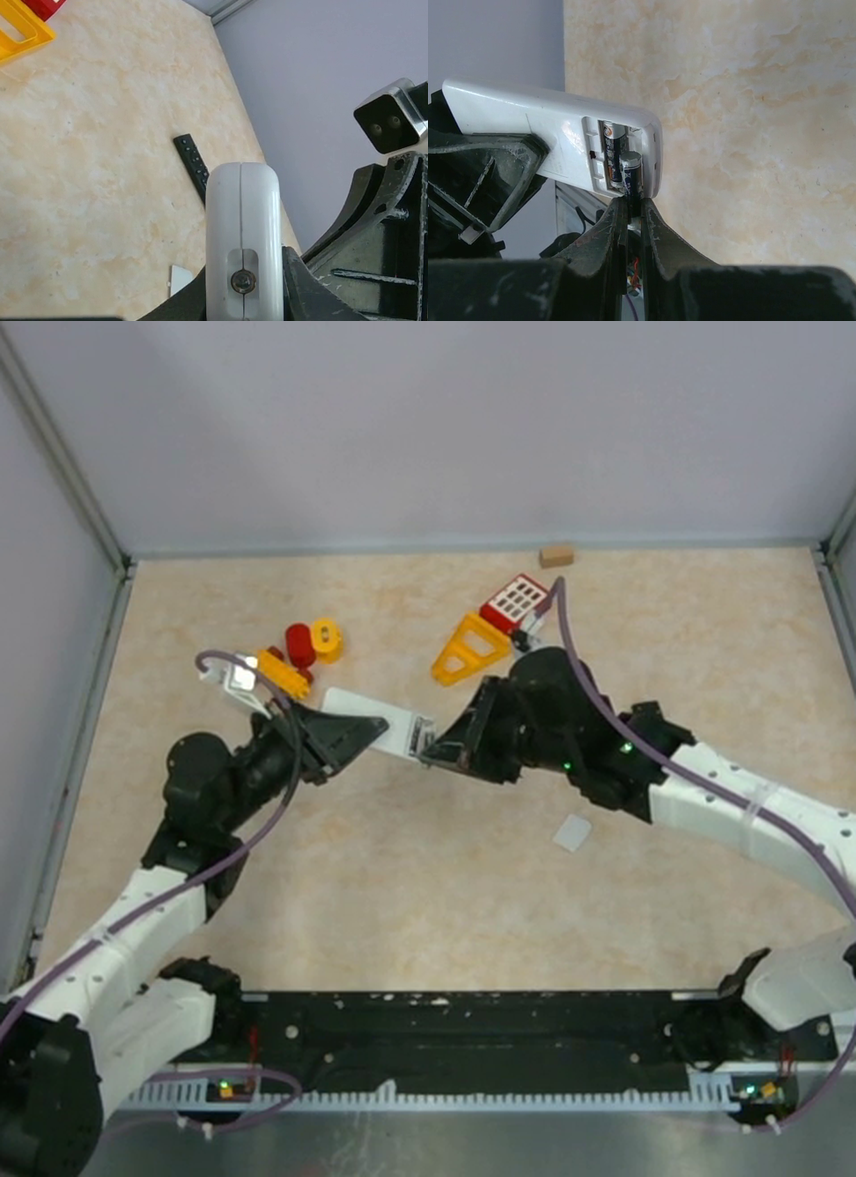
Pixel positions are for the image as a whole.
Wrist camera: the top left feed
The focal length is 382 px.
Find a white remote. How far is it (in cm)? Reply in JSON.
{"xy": [245, 224], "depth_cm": 8.1}
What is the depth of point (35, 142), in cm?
35.0
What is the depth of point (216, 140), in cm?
66.7
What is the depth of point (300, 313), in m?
0.091
